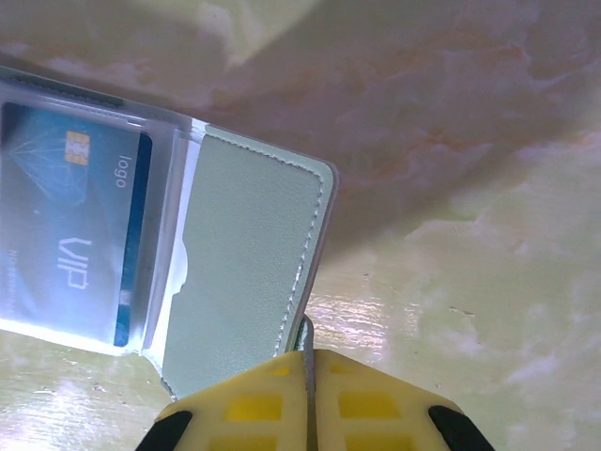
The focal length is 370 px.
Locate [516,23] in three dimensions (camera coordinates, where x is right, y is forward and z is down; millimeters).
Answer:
(73, 123, -69)

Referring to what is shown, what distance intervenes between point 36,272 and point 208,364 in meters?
0.08

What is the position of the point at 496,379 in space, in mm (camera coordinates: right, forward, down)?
(82, 153, 65)

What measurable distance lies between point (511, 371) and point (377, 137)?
113 mm

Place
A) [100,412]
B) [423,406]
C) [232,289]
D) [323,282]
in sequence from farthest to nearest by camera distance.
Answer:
[100,412], [323,282], [232,289], [423,406]

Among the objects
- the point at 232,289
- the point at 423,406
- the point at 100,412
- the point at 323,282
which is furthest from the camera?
the point at 100,412

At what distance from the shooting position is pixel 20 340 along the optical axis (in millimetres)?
166

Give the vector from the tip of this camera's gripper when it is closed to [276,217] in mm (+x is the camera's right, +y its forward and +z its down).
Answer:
(-10, 23, -39)

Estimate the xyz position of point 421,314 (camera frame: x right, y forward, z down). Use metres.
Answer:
(0.048, 0.149, 0.036)

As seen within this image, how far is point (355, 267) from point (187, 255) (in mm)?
65

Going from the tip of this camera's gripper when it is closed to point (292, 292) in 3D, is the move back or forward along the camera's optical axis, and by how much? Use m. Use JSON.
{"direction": "forward", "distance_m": 0.022}

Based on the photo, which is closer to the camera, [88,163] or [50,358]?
[88,163]

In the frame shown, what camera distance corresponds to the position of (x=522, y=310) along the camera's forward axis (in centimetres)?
14.6

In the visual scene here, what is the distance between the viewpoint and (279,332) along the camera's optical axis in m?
0.12

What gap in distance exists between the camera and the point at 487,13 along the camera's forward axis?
123 millimetres

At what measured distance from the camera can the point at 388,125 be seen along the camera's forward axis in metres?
0.13

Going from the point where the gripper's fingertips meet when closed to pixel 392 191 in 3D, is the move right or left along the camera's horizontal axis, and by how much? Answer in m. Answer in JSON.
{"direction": "right", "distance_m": 0.032}

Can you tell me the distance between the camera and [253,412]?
72 mm

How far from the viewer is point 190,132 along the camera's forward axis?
132mm

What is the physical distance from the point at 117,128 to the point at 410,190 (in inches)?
4.23

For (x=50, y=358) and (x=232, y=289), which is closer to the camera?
(x=232, y=289)

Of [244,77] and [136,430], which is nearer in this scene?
[244,77]

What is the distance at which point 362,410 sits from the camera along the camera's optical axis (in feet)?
0.23

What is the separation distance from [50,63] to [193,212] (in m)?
0.08

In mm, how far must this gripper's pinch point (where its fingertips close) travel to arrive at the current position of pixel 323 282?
58

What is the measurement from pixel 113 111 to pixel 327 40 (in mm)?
79

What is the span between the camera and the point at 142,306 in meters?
0.14
